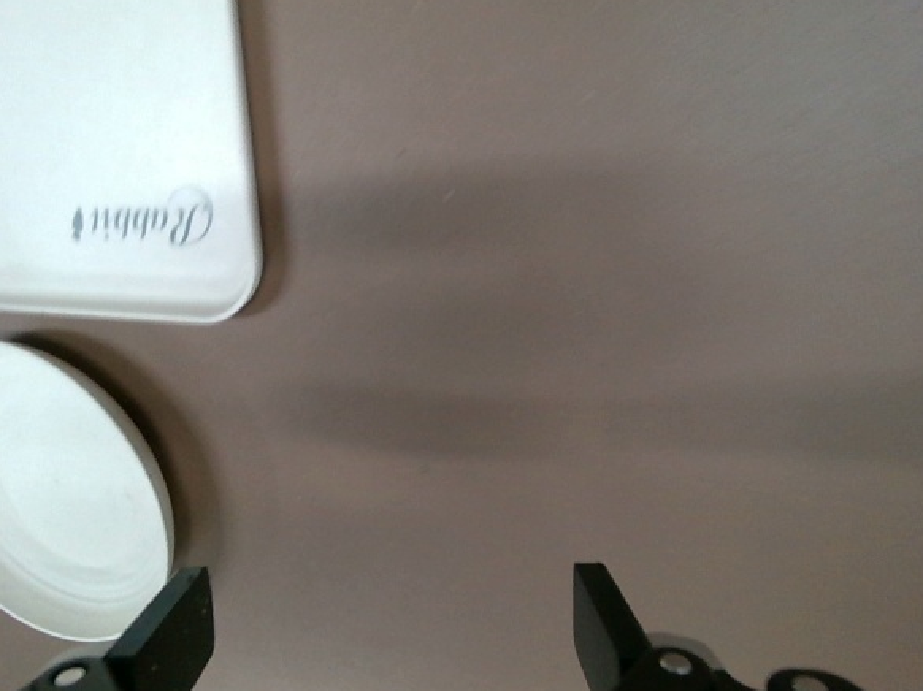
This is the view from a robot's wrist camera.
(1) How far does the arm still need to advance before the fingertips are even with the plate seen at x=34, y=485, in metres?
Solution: 0.204m
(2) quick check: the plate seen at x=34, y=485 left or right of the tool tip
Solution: left
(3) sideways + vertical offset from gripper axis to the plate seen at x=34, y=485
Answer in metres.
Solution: left: 0.230m and down: 0.045m
